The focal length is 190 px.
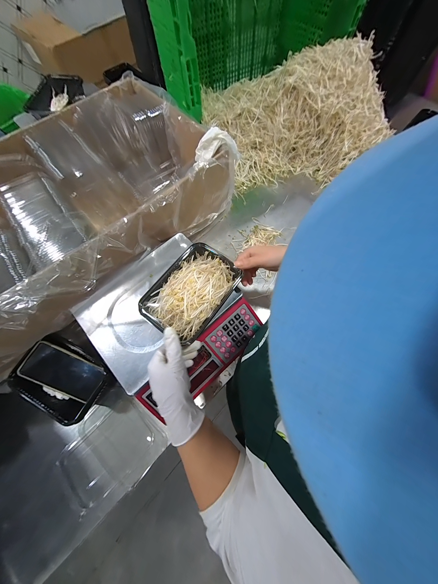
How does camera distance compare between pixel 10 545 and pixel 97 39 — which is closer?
pixel 10 545

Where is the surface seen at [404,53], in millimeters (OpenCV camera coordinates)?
(637, -822, 663)

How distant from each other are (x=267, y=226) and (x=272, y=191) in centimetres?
14.5

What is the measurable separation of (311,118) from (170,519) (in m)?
1.776

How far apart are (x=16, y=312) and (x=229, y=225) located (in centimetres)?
52.0

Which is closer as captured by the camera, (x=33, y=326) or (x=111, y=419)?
(x=33, y=326)

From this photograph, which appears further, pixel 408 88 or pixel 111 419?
pixel 408 88

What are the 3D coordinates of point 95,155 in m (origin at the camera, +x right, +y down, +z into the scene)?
(-0.299, -0.329, 0.466)

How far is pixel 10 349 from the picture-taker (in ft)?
1.070

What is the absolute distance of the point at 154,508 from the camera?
0.960m

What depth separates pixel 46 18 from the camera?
43.01 inches

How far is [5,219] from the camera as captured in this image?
0.396 meters

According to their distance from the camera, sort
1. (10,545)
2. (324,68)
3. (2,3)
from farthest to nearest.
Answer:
(2,3) → (324,68) → (10,545)

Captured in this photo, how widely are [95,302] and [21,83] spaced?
195.2cm

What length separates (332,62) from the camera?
1.732 feet

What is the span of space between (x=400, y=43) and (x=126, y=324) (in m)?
1.216

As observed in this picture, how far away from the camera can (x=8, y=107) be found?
1.205 m

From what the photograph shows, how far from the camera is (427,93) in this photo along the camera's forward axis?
0.786 meters

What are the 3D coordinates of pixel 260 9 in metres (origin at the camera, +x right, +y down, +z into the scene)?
(0.149, -1.005, 0.686)

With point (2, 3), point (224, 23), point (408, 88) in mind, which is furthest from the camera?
point (2, 3)

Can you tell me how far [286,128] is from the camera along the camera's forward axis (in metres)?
0.614

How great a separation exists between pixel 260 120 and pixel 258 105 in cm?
3.7

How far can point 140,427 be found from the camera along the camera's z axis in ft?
1.385
